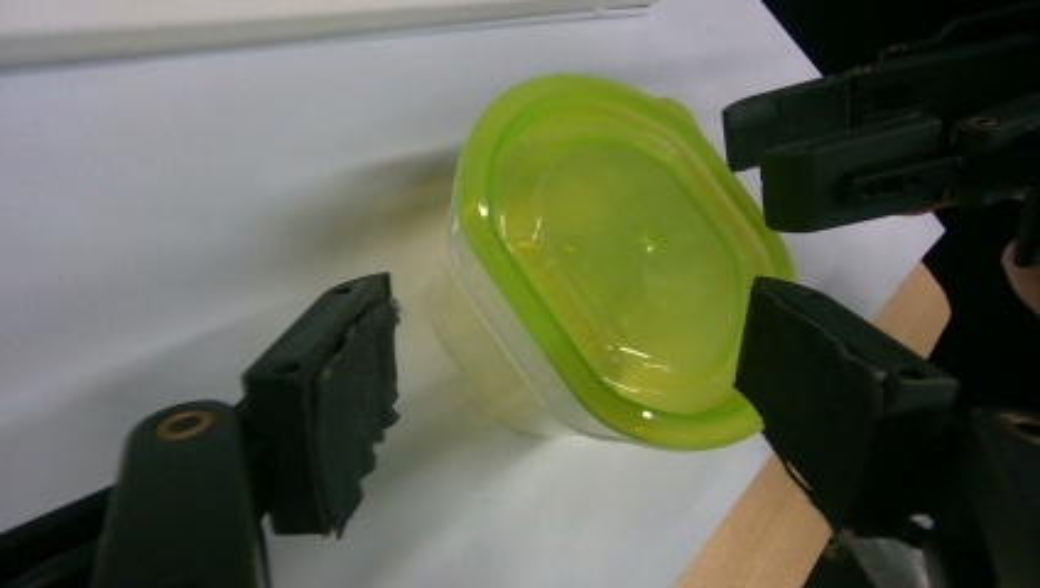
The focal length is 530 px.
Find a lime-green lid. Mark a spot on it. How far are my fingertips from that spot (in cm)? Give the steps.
Where the fingertips would meet: at (565, 329), depth: about 11.4 cm
Lime-green lid: at (621, 241), depth: about 14.0 cm
Forward = object depth - fingertip depth = 14.0 - 11.4 = 2.6 cm
Right of the fingertips: about 1.7 cm
Down from the fingertips: about -2.1 cm
Distance = sqrt(forward^2 + right^2 + down^2) = sqrt(2.6^2 + 1.7^2 + (-2.1)^2) = 3.7 cm
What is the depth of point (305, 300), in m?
0.149
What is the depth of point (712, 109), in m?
0.314
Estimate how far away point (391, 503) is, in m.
0.137
